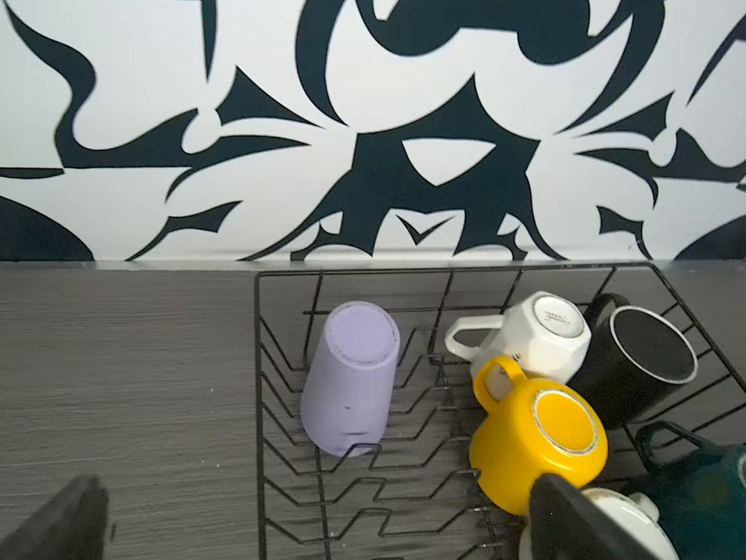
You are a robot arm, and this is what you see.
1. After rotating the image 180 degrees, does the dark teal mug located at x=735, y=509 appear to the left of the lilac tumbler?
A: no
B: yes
B
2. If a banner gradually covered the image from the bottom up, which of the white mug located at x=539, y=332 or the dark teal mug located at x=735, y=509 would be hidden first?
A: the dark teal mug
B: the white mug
A
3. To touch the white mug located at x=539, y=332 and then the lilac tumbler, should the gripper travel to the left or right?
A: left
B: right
A
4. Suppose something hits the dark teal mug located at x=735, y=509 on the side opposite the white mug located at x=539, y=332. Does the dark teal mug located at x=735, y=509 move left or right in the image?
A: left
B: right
A
